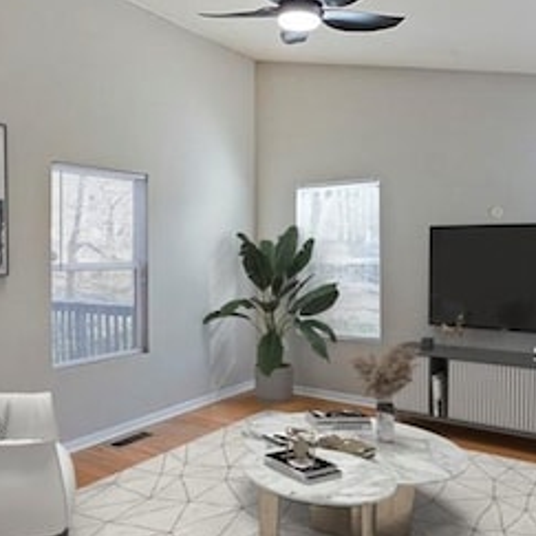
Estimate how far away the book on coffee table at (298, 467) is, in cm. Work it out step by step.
Edge pixels: (268, 452), (333, 477)
Physical size ≈ 31.2 cm
Apparent size = √((333 − 268)² + (477 − 452)²) = 70 px
Focal length ≈ 630 px
Distance from the camera = focal length × physical size / apparent size = 630 × 31.2 / 70 = 280.8 cm
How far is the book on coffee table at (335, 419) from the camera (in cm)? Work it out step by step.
Edge pixels: (308, 419), (371, 419)
Physical size ≈ 36.1 cm
Apparent size = 371 − 308 = 63 px
Distance from the camera = focal length × physical size / apparent size = 630 × 36.1 / 63 = 361.0 cm
